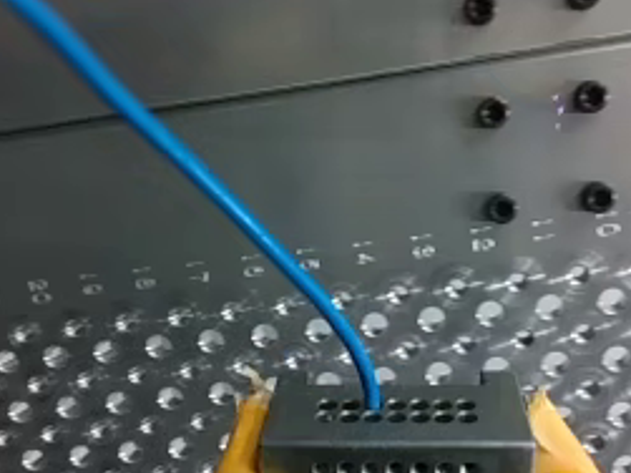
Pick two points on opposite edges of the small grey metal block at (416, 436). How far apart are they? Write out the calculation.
True size: about 3.9 cm
Edge pixels: (262, 438), (531, 435)
Size in pixels = sqrt((531 - 262)^2 + (438 - 435)^2) = 269 px
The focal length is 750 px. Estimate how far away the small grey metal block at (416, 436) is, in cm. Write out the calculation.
Depth = focal length * true size / size in pixels = 750 * 3.9 / 269 = 10.9 cm
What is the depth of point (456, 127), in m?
0.241
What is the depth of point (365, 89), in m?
0.241
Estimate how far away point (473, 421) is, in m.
0.114
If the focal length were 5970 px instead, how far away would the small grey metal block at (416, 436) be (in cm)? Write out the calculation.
Depth = focal length * true size / size in pixels = 5970 * 3.9 / 269 = 86.6 cm
